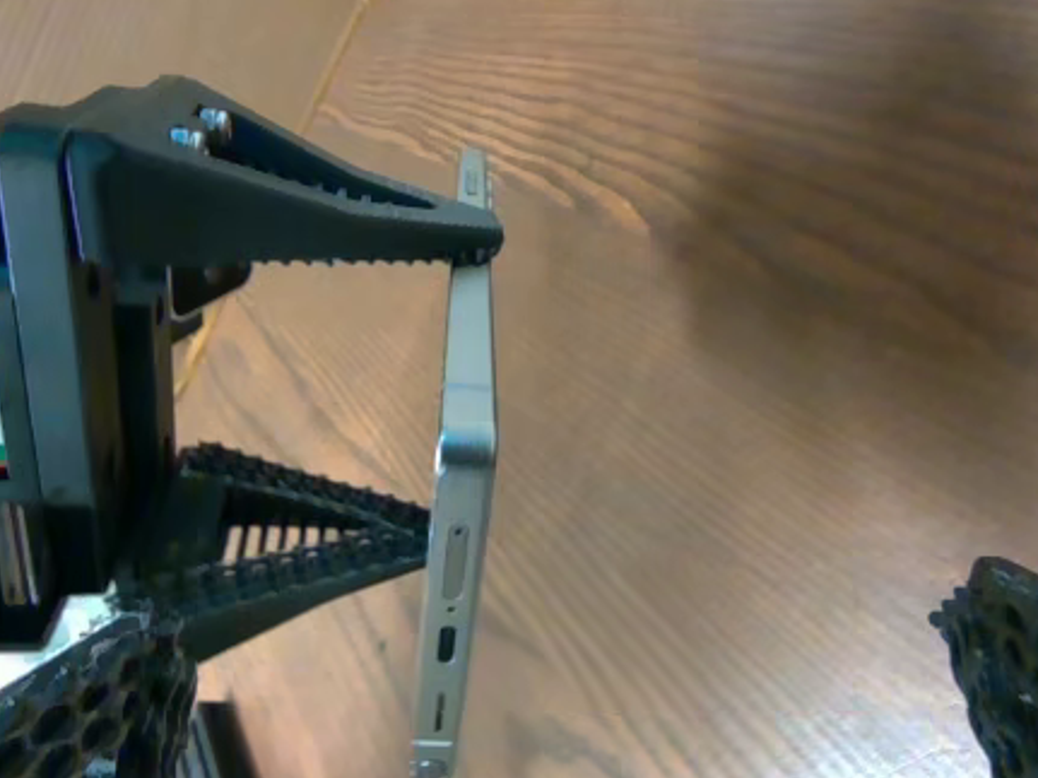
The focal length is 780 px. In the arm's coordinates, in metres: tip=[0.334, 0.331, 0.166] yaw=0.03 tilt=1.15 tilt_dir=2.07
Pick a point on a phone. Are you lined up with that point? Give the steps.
Phone: pixel (466, 432)
Going straight down, the gripper lands at: (1013, 744)
Gap right in the picture: about -0.013 m
Gap up in the picture: about 0.033 m
Picture right, in the arm's axes = (cos(yaw), sin(yaw)) = (cos(0.03), sin(0.03)) = (1.000, 0.030)
Picture up, in the arm's axes = (-sin(yaw), cos(yaw)) = (-0.030, 1.000)
Move = gap right * picture right + gap up * picture up = -0.013 * (1.000, 0.030) + 0.033 * (-0.030, 1.000) = (-0.014, 0.033) m
Target = tip + move = (0.334, 0.331) + (-0.014, 0.033) = (0.320, 0.364) m
Distance to move = sqrt((-0.014)^2 + 0.033^2) = 0.036 m
Lined up (within 0.02 m)? 0.036 >= 0.02, so no
